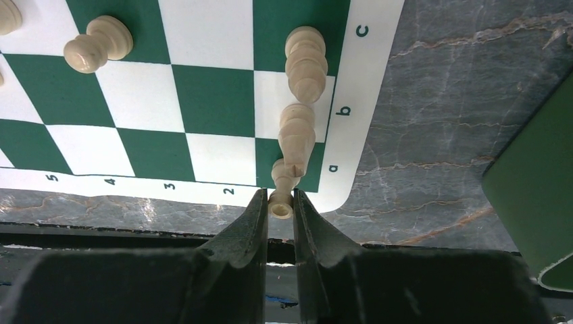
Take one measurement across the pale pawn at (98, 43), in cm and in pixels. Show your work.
True span: about 2.7 cm
Edge pixels: (65, 60), (127, 29)
Apparent span = sqrt((127 - 65)^2 + (60 - 29)^2) = 69 px
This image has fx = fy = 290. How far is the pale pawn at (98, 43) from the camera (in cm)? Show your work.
Distance = focal length * true span / apparent span = 290 * 2.7 / 69 = 11.3 cm
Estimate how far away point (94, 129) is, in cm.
15.5
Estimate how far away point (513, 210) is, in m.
0.139
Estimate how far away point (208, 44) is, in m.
0.123
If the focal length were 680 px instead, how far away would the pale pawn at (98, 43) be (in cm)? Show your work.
Distance = focal length * true span / apparent span = 680 * 2.7 / 69 = 26.6 cm
